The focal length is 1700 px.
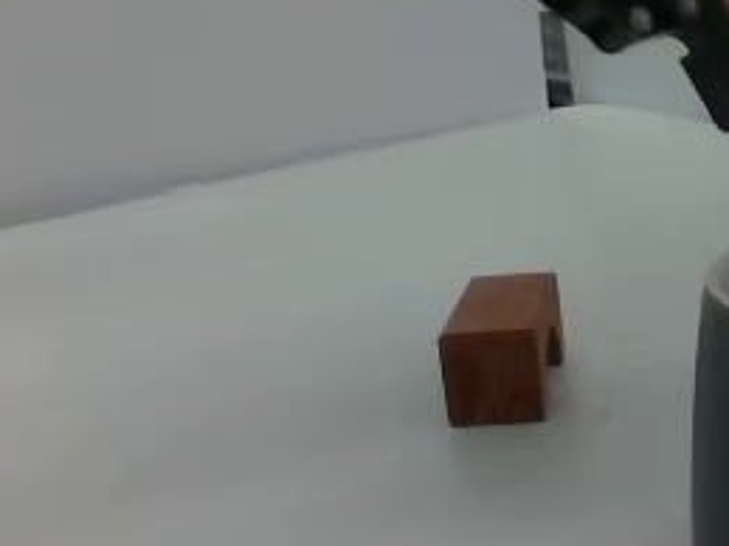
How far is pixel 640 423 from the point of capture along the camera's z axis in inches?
19.98

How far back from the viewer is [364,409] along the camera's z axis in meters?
0.553

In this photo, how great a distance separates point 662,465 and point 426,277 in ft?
0.775

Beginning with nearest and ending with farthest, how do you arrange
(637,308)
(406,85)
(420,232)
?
(637,308) → (420,232) → (406,85)

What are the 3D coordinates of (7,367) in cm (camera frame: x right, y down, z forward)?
(-12.9, 3.4, 65.5)

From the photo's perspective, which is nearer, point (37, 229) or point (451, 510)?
point (451, 510)

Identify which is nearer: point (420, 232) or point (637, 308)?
point (637, 308)

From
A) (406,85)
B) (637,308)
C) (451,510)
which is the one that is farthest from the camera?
(406,85)

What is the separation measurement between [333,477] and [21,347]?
21.5 cm

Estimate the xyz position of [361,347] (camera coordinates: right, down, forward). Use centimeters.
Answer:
(-0.1, 2.7, 61.6)

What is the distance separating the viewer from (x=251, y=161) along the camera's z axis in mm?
951

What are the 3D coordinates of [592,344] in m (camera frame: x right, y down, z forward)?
(0.078, 0.025, 0.584)

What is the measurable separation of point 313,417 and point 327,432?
17 mm

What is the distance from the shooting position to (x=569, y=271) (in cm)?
67.8

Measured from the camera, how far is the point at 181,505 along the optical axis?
0.498 metres

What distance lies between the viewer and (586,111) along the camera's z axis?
3.303 feet

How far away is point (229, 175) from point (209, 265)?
0.191m

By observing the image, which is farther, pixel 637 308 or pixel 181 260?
pixel 181 260

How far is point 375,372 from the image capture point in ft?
1.932

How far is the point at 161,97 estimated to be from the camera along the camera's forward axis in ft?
3.027

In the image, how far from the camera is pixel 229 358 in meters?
0.626

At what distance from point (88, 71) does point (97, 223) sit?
0.086 meters

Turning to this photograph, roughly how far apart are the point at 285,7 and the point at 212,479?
472 millimetres
